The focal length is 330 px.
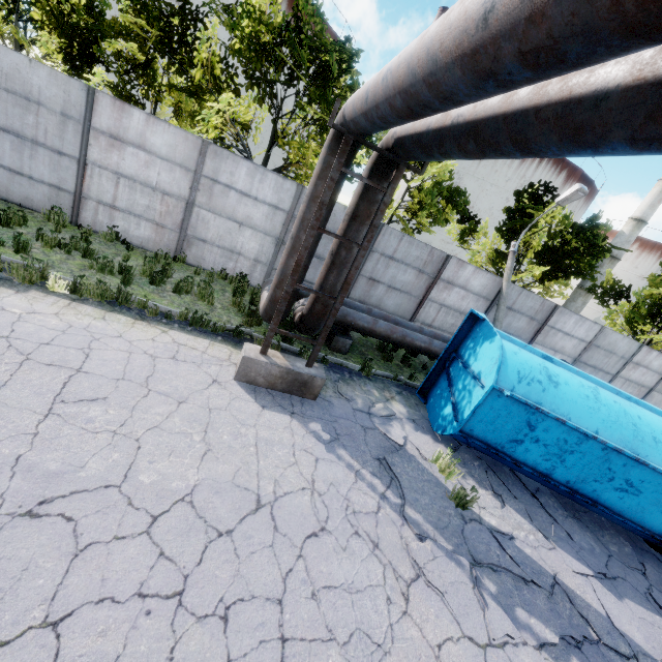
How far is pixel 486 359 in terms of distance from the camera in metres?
7.02

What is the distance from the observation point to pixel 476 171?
2972 inches

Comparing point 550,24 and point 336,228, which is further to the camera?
point 336,228

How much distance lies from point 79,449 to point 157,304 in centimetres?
418

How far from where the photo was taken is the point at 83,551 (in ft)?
10.5

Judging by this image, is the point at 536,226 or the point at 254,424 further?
the point at 536,226

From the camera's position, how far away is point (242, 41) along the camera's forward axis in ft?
31.3

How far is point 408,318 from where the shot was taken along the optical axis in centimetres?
1303

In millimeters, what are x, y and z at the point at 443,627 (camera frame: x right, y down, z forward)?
(1358, 3585, 4004)

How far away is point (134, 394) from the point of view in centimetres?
518

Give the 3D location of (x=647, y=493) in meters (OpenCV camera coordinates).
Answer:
(6.16, 3.18, 6.45)

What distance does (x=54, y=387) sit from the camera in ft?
15.4

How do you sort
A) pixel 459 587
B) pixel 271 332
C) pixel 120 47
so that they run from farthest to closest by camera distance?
pixel 120 47, pixel 271 332, pixel 459 587

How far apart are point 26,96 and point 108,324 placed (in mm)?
7089

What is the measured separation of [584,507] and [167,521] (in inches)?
333

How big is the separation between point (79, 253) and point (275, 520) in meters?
8.35

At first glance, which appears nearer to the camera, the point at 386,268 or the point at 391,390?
the point at 391,390

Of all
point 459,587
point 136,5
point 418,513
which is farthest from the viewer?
point 136,5

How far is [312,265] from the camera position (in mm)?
11484

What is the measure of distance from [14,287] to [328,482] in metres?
6.84

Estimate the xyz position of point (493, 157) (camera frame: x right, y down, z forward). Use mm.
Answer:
(1564, -1663, 3178)

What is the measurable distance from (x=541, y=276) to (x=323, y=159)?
1743 centimetres

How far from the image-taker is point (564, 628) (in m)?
4.59
